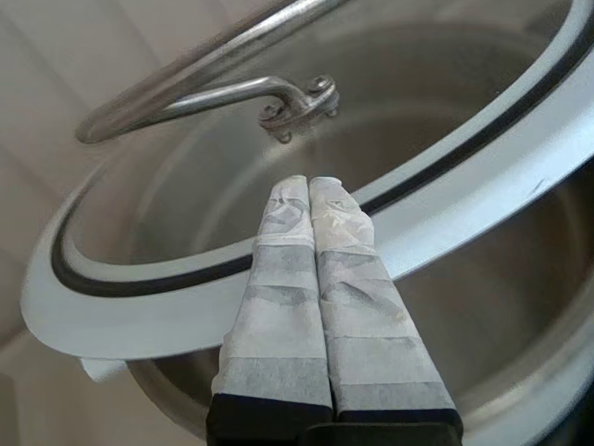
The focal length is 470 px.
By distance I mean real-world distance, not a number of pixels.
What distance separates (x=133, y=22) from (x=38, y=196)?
181 mm

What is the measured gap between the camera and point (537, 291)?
0.308 metres

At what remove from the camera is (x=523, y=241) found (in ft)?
1.078

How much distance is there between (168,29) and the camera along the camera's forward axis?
0.408 meters

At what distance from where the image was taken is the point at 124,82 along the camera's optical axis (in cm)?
41.1

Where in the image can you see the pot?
(564,358)

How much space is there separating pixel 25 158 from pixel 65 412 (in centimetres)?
23.2

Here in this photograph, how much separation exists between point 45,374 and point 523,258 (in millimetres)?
442

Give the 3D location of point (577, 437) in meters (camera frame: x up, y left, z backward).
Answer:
(-0.121, -0.158, -0.274)

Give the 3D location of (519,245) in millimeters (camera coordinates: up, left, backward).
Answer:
(-15, -151, -330)

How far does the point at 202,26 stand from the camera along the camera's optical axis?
1.385 ft

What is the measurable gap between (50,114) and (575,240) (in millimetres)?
409

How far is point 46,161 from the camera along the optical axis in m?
0.411

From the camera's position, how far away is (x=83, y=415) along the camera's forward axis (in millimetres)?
408

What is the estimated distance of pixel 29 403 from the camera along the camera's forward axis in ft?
1.451
